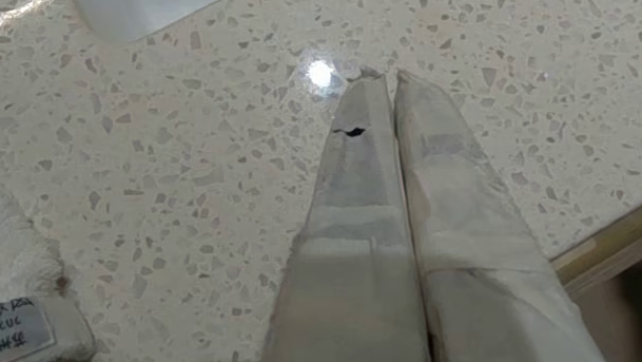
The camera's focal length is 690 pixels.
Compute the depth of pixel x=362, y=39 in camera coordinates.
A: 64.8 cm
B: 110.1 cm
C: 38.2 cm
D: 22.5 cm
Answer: D
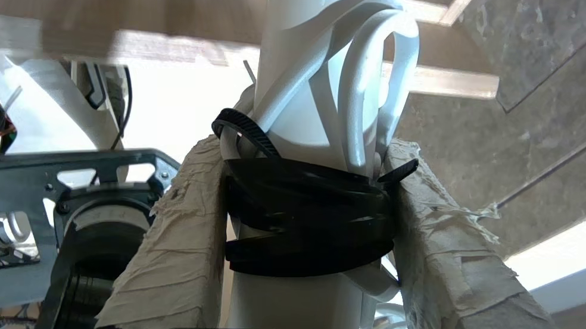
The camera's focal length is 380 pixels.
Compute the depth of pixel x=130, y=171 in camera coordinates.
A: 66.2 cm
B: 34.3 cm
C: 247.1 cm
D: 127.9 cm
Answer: B
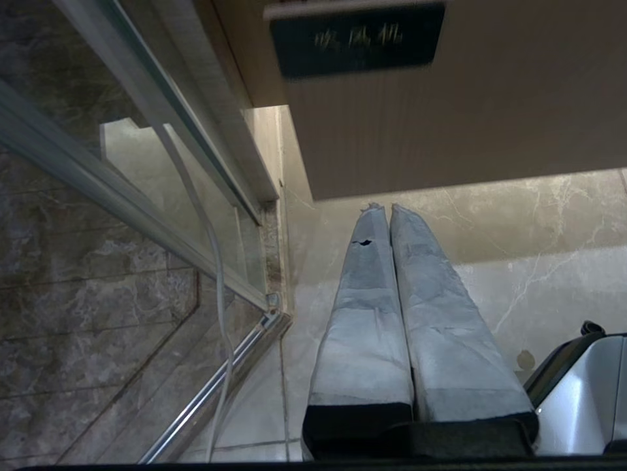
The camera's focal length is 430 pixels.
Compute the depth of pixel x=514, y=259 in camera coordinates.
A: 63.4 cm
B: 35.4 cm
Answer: A
